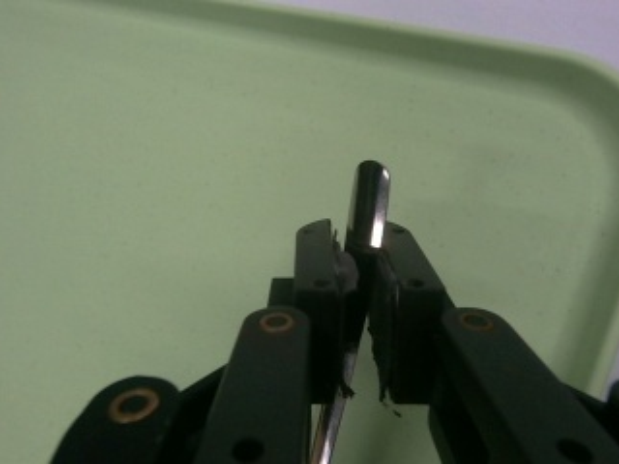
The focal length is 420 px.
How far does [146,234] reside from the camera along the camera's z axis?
0.534 feet

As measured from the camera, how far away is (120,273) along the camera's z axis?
0.536ft

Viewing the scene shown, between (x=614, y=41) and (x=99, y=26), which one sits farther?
(x=99, y=26)

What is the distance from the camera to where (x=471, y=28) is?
138mm

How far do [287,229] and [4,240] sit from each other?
0.14 meters

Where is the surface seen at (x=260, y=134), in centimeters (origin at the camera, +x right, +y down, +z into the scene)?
(-1.8, -3.6, 15.3)

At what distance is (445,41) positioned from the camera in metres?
0.13

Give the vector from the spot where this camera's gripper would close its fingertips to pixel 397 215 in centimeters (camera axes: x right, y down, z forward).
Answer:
(1.7, -1.2, 1.8)

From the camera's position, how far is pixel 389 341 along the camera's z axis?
0.249ft

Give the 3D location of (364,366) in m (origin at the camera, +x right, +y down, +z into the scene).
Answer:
(0.015, 0.036, 0.114)

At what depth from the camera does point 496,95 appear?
0.13 metres

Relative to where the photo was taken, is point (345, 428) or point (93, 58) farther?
point (93, 58)

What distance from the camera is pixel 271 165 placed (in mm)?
149

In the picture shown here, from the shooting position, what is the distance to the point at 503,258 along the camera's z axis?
0.386 feet

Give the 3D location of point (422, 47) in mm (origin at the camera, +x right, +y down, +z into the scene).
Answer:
(36, -59, 132)

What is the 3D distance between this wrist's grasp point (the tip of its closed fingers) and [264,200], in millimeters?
48

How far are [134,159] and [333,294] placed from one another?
0.425ft

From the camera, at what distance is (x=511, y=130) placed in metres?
0.12

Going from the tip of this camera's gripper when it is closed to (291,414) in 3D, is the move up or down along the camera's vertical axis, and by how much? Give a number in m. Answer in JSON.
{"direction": "down", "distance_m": 0.016}

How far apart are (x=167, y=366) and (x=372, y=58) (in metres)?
0.13

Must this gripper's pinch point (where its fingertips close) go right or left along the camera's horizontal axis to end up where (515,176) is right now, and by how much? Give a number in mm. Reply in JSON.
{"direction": "right", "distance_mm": 50}

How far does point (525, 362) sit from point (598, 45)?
112 millimetres

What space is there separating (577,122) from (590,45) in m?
0.03

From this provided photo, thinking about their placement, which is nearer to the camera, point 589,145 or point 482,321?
point 482,321

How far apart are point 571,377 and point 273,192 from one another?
103mm

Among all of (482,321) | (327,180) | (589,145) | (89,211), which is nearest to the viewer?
(482,321)

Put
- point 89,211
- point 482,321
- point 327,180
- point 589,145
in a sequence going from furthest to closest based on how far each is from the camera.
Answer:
point 89,211 → point 327,180 → point 589,145 → point 482,321
